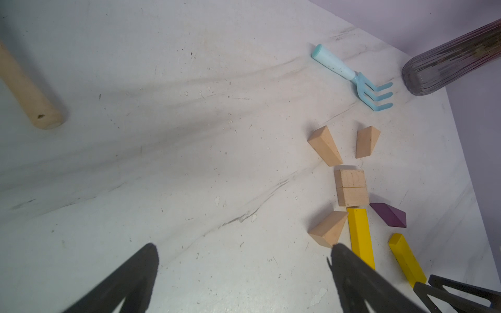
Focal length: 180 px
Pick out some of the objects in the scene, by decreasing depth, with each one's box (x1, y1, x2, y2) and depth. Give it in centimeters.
- light blue toy rake: [312, 44, 393, 111], 34.5 cm
- wooden cube block: [356, 126, 381, 158], 33.8 cm
- yellow rectangular block: [389, 233, 427, 288], 31.8 cm
- purple block: [370, 203, 407, 228], 31.6 cm
- wooden cube block: [334, 169, 367, 188], 30.3 cm
- wooden cube block: [336, 187, 369, 207], 30.2 cm
- yellow rectangular block: [347, 208, 375, 270], 29.4 cm
- wooden cube block: [308, 126, 343, 167], 28.5 cm
- wooden cube block: [308, 211, 348, 248], 24.9 cm

